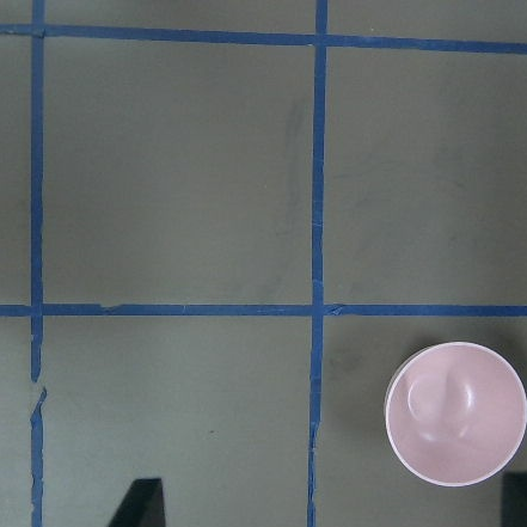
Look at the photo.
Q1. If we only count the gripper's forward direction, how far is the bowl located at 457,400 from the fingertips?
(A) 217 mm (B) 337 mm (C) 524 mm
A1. B

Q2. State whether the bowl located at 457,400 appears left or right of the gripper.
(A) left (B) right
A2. B

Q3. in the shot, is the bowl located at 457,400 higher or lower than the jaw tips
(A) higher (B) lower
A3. A

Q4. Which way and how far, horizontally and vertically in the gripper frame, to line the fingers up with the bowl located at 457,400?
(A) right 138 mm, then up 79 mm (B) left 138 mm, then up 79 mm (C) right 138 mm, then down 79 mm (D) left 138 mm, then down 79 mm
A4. C

